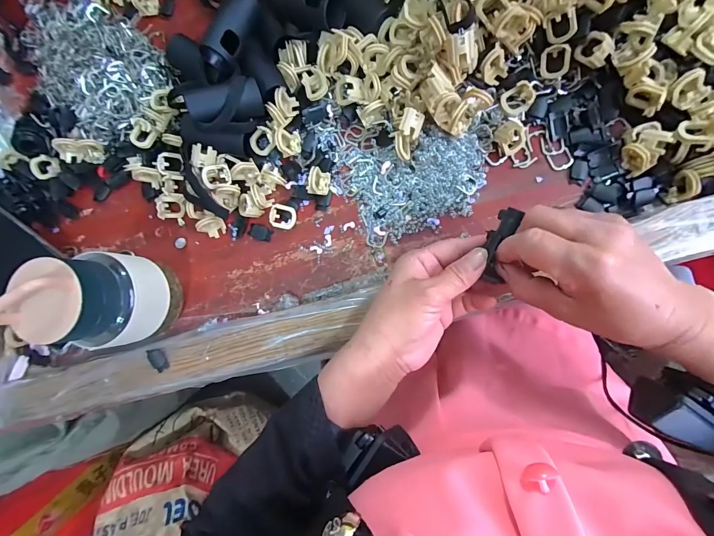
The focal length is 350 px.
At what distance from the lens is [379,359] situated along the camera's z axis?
230 millimetres

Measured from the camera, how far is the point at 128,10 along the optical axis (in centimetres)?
36.7

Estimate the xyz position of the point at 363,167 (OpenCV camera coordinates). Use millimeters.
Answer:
(6, -94, 323)

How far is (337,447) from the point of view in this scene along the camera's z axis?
23.3 centimetres

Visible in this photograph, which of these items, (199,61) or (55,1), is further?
(55,1)

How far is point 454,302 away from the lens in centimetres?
27.0

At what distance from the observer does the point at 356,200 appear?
1.068 feet

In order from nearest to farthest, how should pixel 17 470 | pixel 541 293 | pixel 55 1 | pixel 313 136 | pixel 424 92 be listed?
pixel 541 293
pixel 424 92
pixel 313 136
pixel 55 1
pixel 17 470

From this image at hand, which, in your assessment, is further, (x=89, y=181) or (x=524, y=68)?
(x=89, y=181)

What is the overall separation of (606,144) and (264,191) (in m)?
0.31

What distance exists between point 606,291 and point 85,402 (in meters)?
0.44

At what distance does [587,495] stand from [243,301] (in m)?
0.29

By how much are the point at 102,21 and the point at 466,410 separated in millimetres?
525

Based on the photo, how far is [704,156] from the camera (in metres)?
0.26

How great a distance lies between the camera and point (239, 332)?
0.32 metres

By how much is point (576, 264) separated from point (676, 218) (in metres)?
0.16

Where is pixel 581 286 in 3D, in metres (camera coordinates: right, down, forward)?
(0.125, 0.010, 0.193)

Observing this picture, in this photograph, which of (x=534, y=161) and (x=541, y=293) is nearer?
(x=541, y=293)

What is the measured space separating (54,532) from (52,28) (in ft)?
2.83

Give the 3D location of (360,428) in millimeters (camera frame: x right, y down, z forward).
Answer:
(3, 115, 248)

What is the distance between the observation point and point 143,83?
0.34 m

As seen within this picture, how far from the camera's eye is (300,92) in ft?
1.07

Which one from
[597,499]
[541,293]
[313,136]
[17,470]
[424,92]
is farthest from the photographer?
[17,470]
